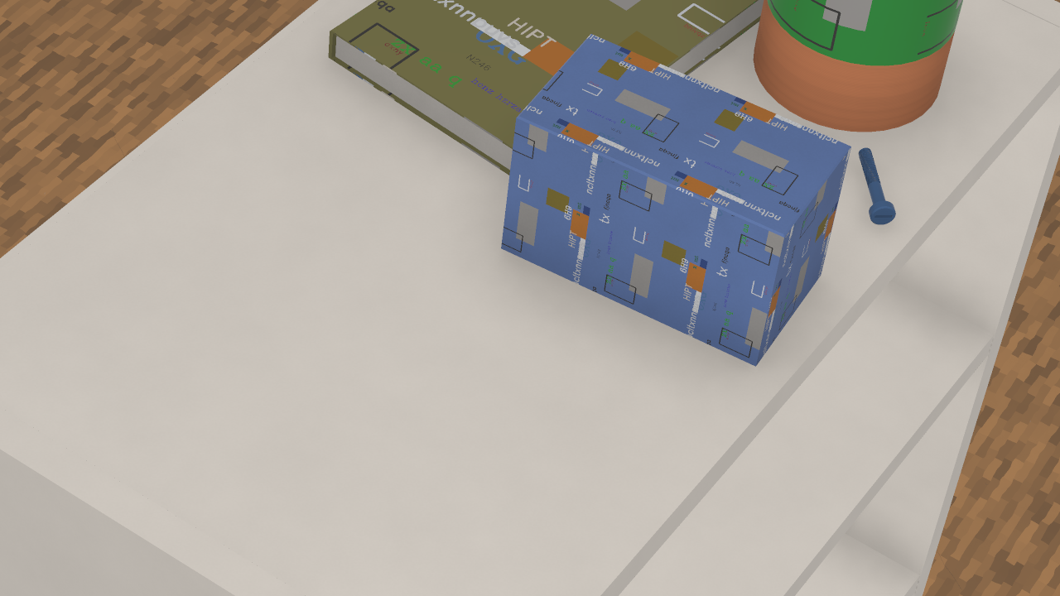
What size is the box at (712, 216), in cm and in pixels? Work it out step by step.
Actual span ~ 14.5 cm
Edge pixels: (515, 131), (822, 264)
Apparent span = sqrt((822 - 515)**2 + (264 - 131)**2) = 335 px
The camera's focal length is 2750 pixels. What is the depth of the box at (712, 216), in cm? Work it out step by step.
Distance from the camera = focal length * actual span / apparent span = 2750 * 14.5 / 335 = 119.0 cm
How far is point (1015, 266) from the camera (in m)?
1.422
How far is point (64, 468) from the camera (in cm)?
107.1
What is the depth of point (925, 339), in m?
1.452
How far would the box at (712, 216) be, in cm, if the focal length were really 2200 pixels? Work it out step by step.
Distance from the camera = focal length * actual span / apparent span = 2200 * 14.5 / 335 = 95.2 cm
